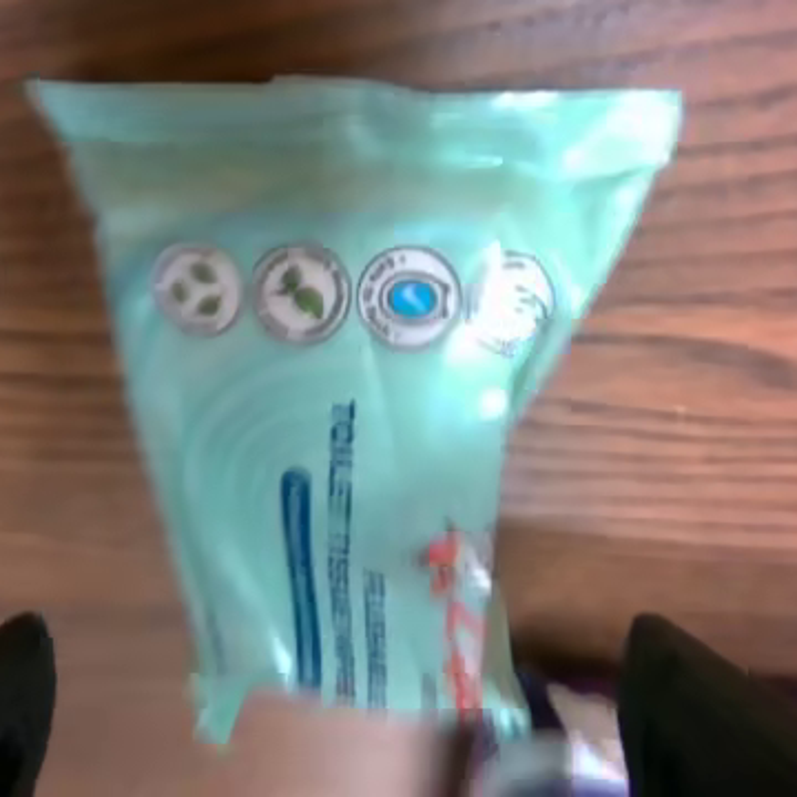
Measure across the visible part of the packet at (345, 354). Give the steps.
Physical span ~ 10.6 cm
Endpoints: (333, 704), (355, 80)
Span in the image = sqrt((355 - 333)**2 + (704 - 80)**2) = 624 px
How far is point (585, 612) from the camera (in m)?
0.166
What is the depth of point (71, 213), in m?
0.130
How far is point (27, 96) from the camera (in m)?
0.121
